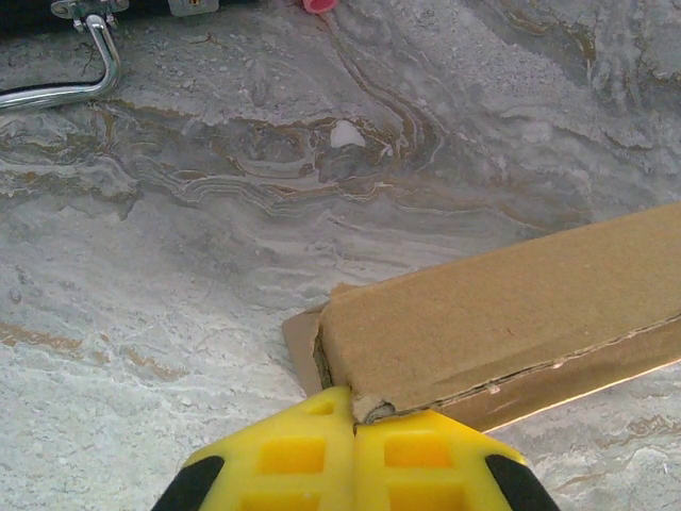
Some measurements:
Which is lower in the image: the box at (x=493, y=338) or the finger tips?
the finger tips
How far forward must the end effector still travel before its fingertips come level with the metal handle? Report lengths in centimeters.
15.9
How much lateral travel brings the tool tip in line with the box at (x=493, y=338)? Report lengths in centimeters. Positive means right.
3.0
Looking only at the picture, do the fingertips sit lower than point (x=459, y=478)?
no
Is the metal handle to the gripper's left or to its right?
left
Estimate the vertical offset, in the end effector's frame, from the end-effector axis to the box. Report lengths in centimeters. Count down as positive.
-1.8
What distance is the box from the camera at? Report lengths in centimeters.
8.8
